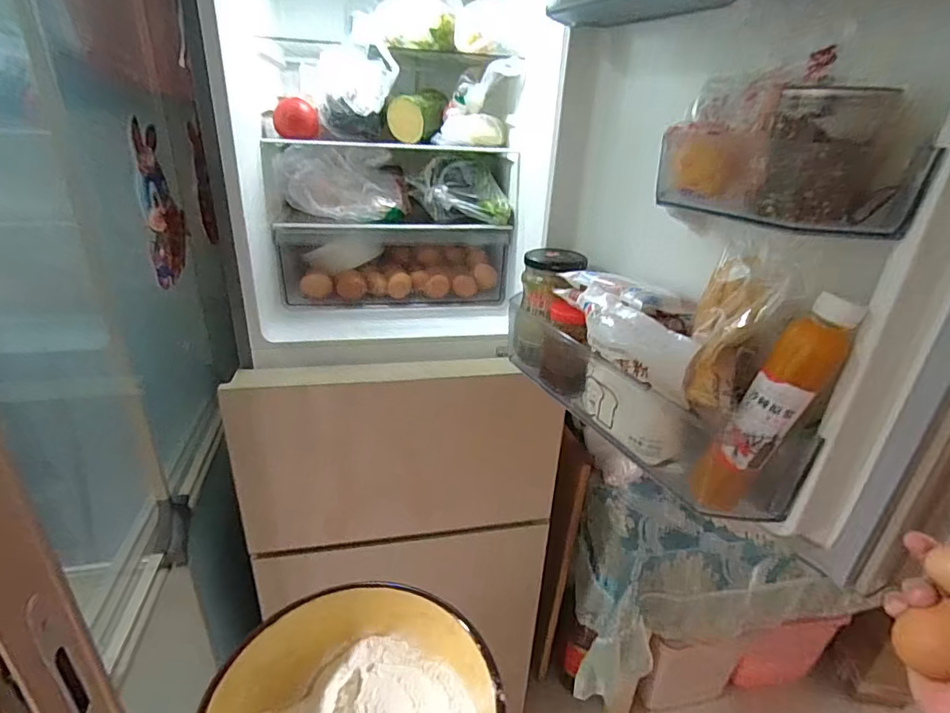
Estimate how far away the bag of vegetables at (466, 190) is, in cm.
96.5
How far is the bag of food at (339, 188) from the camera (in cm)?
95.4
